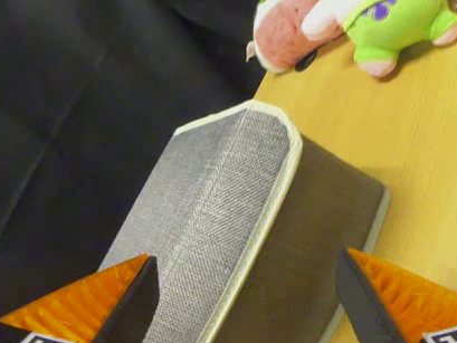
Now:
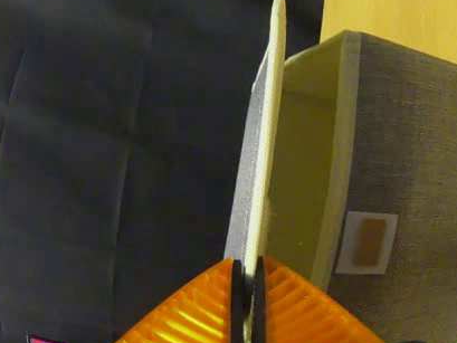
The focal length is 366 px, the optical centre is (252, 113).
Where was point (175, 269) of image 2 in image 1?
[45, 273]
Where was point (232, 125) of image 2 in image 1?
[140, 161]
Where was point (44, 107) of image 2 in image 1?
out of view
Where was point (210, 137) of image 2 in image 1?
[116, 165]
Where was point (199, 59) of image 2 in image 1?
[134, 92]
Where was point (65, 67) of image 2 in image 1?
[16, 58]
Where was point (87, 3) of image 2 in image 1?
[60, 7]
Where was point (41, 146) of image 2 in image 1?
out of view
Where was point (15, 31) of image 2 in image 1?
out of view
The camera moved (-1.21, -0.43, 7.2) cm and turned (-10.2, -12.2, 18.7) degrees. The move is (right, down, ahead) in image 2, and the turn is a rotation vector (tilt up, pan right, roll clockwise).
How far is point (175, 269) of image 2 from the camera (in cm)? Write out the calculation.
Match in image 1: (45, 273)
Lens distortion: too large to triangulate
Depth ≈ 92.0 cm
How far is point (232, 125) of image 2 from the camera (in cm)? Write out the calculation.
Match in image 1: (140, 161)
Lens distortion: too large to triangulate
Depth ≈ 101.9 cm
